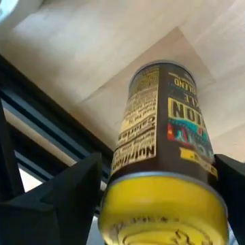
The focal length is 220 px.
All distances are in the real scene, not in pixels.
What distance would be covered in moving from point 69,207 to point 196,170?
4.6 centimetres

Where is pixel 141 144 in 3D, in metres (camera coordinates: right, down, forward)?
(0.008, 0.009, 0.092)

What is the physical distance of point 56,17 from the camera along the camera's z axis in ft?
0.47

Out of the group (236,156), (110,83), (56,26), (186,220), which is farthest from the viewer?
(236,156)

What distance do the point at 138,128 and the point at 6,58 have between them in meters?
0.12

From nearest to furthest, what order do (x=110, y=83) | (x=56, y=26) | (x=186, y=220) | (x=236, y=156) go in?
(x=186, y=220) → (x=56, y=26) → (x=110, y=83) → (x=236, y=156)

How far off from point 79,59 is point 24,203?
0.389 feet

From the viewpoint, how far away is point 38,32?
149 mm

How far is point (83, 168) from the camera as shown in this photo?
8.6cm

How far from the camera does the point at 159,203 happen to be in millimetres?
71

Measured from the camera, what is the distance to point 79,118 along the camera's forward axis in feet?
0.63

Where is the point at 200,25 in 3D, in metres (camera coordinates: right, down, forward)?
(0.048, -0.059, 0.134)

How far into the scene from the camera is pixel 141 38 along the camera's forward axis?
0.14 m

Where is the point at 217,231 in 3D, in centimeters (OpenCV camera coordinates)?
(3.2, 3.6, 7.1)

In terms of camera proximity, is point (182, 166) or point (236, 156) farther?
point (236, 156)

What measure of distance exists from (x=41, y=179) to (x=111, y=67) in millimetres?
133

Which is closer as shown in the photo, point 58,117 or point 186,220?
point 186,220

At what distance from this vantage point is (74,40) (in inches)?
5.87

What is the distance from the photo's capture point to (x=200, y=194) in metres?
0.07

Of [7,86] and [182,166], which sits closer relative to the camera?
[182,166]

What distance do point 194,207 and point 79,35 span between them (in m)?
0.12

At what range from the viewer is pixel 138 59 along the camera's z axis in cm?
15.2

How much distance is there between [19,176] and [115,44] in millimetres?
102
